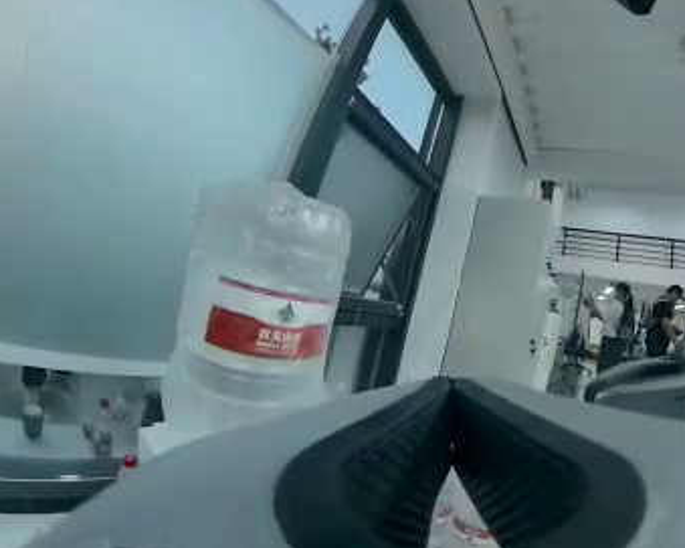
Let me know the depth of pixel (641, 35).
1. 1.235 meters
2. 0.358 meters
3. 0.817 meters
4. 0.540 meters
3
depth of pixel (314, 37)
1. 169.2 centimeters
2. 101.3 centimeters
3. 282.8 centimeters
2
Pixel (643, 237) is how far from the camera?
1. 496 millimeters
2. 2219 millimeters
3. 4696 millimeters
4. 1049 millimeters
3
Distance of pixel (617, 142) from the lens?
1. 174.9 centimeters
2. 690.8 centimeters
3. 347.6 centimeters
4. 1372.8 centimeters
1
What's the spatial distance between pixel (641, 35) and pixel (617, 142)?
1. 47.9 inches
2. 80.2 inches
1
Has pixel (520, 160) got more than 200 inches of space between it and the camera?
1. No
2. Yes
1
